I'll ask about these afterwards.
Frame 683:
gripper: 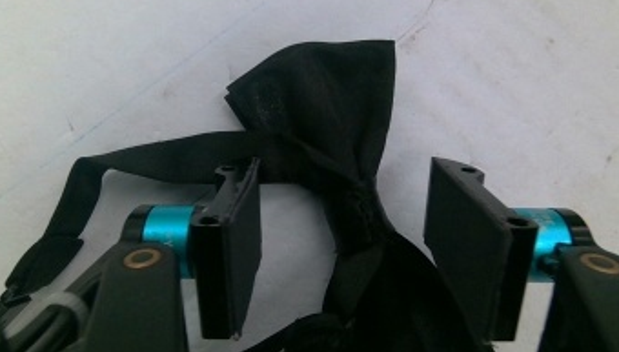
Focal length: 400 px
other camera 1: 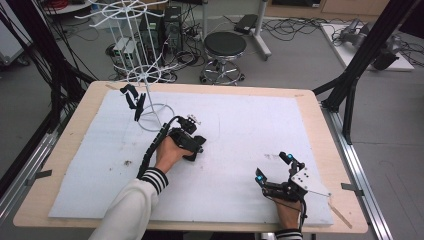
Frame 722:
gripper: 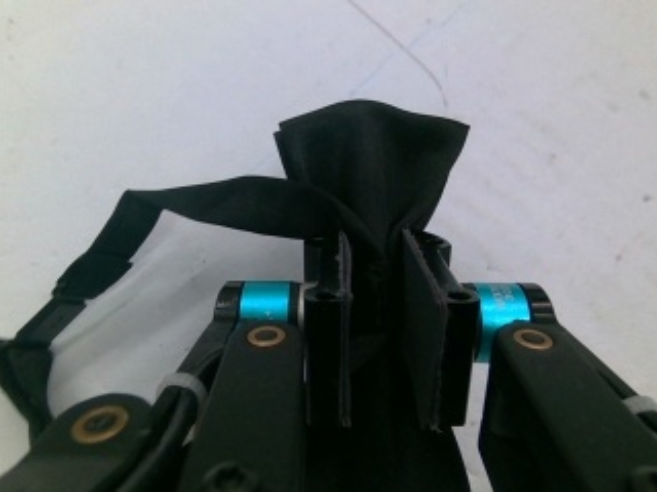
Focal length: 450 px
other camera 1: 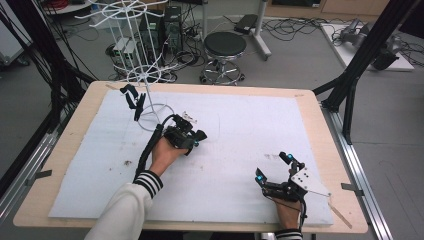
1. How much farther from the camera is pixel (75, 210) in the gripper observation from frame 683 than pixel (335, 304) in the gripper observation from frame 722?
23 millimetres
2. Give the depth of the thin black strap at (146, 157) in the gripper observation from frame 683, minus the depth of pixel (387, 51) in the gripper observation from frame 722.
-73 millimetres
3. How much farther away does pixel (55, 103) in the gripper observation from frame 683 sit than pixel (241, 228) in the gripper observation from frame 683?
37 millimetres
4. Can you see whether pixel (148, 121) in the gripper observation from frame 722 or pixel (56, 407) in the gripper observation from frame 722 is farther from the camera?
pixel (148, 121) in the gripper observation from frame 722
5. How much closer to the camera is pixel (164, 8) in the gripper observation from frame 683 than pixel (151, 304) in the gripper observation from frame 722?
21 millimetres
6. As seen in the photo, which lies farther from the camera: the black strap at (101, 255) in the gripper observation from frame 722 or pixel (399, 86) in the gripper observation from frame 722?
pixel (399, 86) in the gripper observation from frame 722
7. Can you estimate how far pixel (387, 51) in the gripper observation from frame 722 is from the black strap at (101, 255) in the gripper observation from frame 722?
128 millimetres
